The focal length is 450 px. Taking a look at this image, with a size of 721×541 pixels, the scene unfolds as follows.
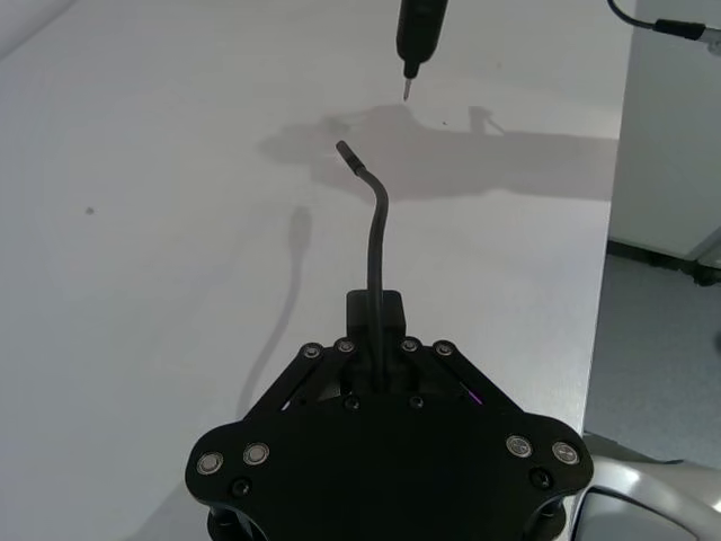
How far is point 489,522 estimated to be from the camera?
82mm

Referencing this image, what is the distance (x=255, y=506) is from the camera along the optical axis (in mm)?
84

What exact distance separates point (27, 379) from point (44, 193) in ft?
0.44

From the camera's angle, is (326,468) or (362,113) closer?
(326,468)

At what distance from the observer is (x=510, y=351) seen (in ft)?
0.81

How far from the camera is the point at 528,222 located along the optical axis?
0.995 ft

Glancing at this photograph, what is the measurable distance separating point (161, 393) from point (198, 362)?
0.02 metres

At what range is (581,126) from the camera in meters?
0.36

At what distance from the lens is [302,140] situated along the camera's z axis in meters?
0.34

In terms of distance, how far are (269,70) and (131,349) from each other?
0.856 feet

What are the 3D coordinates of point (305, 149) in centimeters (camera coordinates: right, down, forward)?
(-4.2, -8.5, 33.1)

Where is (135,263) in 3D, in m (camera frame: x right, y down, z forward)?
(-0.137, 0.000, 0.267)

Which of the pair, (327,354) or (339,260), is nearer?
(327,354)

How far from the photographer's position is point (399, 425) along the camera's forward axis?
0.10 metres

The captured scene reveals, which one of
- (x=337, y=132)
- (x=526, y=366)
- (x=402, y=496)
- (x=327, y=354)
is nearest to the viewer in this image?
(x=402, y=496)

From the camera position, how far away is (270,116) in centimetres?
34.8

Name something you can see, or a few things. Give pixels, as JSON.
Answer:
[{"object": "cable", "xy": [372, 231]}]

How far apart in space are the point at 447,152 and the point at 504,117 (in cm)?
6.7
